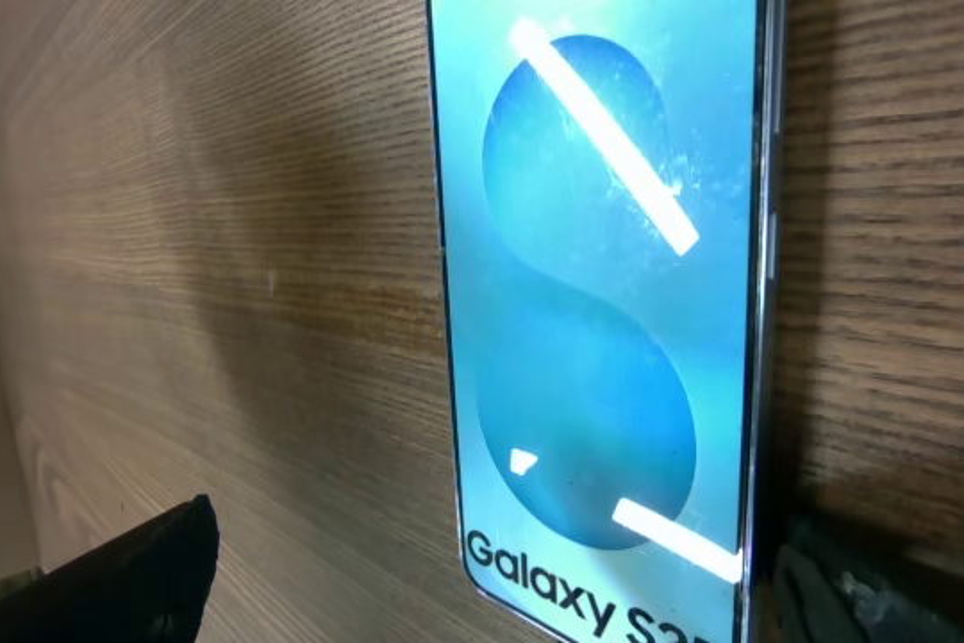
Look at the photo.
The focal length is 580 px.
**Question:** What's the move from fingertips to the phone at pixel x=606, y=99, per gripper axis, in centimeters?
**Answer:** 1.8 centimeters to the right, then 6.5 centimeters up, then 2.9 centimeters forward

